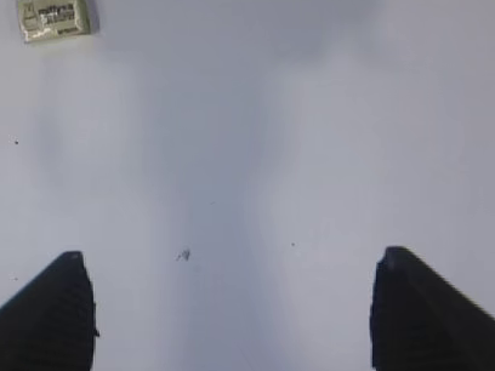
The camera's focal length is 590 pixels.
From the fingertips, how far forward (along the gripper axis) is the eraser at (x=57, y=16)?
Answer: around 20 centimetres
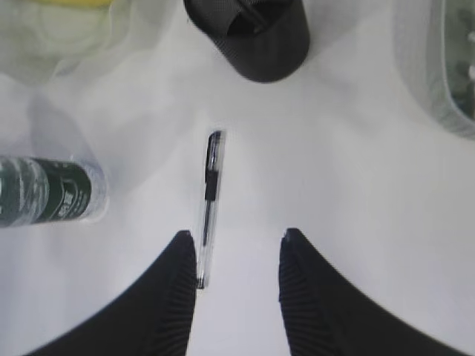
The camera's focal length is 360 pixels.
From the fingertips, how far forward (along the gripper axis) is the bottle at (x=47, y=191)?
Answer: around 17 centimetres
